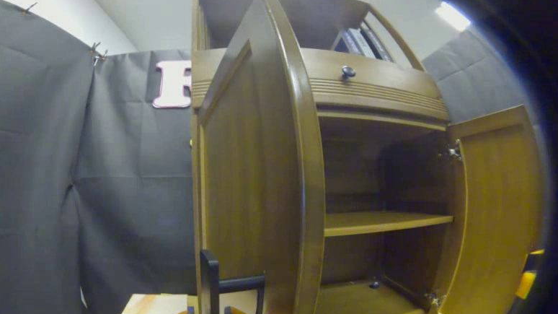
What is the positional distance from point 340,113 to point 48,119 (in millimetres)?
985

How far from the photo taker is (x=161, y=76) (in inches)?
39.02

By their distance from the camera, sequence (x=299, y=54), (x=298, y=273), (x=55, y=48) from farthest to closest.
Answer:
(x=55, y=48), (x=299, y=54), (x=298, y=273)

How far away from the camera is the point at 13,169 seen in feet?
1.172

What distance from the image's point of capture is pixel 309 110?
0.125m

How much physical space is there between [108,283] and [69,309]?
0.249 m

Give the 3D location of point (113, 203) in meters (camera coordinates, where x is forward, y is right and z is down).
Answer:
(0.734, -0.659, 0.197)

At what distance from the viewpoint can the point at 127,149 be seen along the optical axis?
81.9 centimetres

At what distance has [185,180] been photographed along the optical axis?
86.0 cm

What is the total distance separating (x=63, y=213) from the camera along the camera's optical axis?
0.547 metres

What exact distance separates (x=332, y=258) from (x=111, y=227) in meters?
0.878

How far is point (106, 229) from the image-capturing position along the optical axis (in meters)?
0.694

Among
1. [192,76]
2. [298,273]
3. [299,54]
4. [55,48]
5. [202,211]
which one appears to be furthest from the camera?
[55,48]

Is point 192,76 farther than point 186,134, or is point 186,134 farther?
point 186,134

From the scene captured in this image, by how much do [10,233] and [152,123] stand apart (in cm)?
76.4

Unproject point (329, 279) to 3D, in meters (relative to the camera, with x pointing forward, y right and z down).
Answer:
(0.705, 0.211, 0.467)

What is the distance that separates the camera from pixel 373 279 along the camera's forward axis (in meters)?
0.716

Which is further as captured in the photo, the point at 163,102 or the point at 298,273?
the point at 163,102

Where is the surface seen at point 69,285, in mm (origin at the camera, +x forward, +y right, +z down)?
(443, -731, 514)

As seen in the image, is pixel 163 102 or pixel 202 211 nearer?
pixel 202 211

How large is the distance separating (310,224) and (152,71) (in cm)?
121.2

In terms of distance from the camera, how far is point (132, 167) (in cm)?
80.6

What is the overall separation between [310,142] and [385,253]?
827 mm
